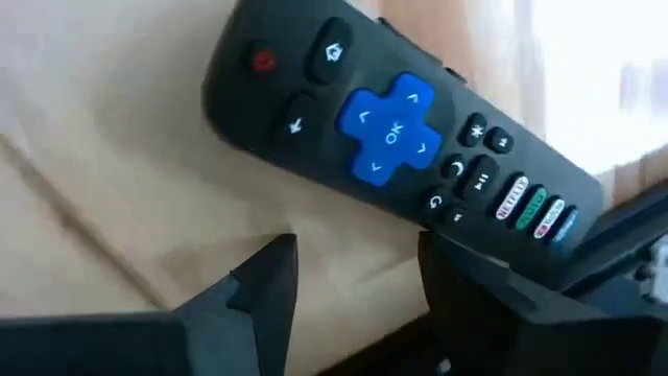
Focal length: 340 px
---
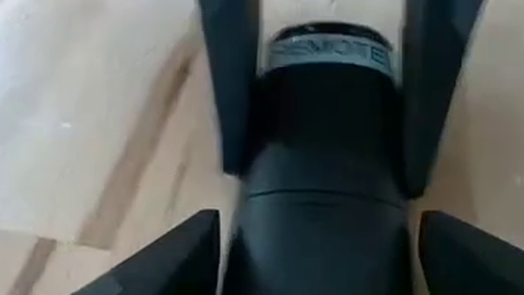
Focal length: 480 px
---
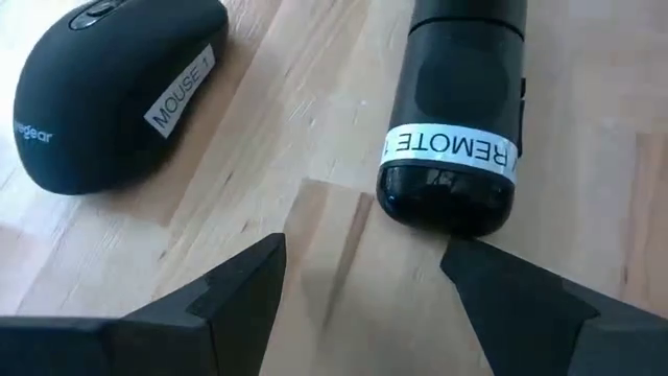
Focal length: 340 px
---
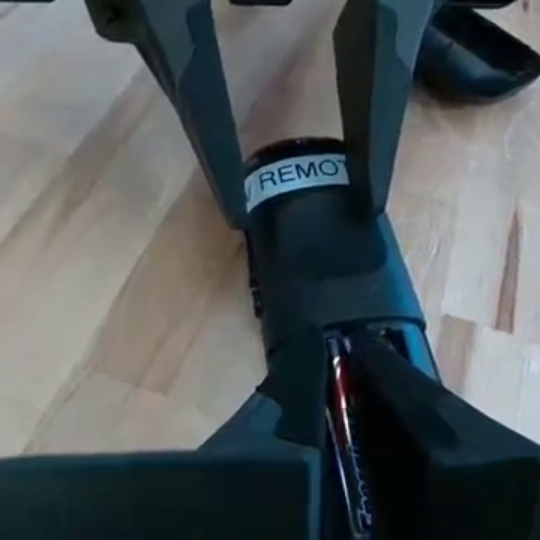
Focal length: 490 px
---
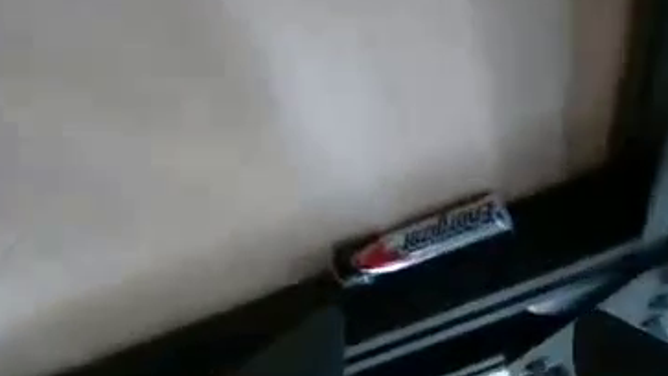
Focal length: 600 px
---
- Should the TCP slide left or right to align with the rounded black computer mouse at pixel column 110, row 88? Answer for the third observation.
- Left for the rounded black computer mouse at pixel column 110, row 88.
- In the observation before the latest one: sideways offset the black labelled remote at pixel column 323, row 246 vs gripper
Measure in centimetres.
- It's 0.5 centimeters left.
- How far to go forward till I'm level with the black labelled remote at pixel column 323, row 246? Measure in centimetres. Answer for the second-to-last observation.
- 1.7 centimeters.
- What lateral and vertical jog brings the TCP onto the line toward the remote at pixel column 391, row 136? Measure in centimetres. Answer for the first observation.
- Shift 0.4 centimeters right and 3.7 centimeters up.
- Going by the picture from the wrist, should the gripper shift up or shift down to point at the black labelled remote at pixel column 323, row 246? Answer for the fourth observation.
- Up in the wrist-cam view.
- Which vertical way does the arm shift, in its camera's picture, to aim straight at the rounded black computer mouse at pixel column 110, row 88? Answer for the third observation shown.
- Shift up.
